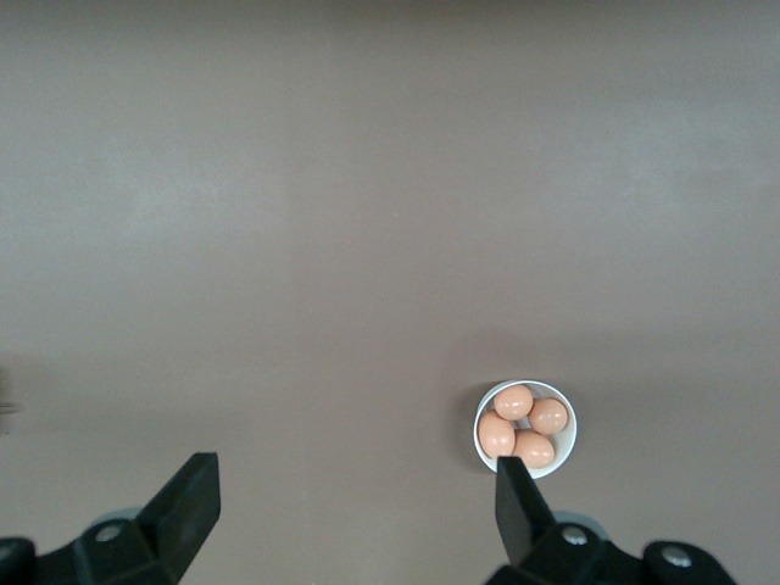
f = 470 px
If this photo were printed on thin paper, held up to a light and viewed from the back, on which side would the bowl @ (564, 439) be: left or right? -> Left
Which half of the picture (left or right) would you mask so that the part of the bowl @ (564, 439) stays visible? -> Left
